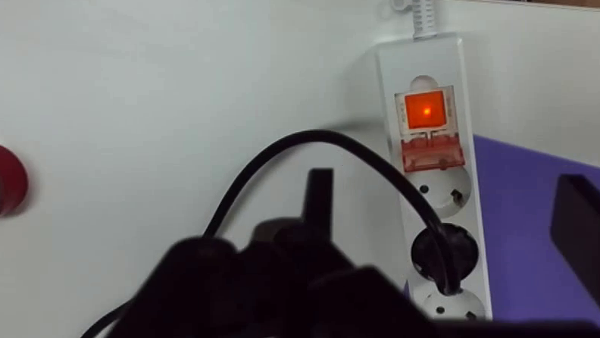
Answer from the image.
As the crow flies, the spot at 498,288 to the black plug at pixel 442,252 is 0.114 metres.
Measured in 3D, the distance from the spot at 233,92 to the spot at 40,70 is 0.127 metres.
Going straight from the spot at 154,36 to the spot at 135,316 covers 0.288 metres.
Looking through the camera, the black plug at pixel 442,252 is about 0.291 metres away.
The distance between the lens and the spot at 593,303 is 0.374 metres.
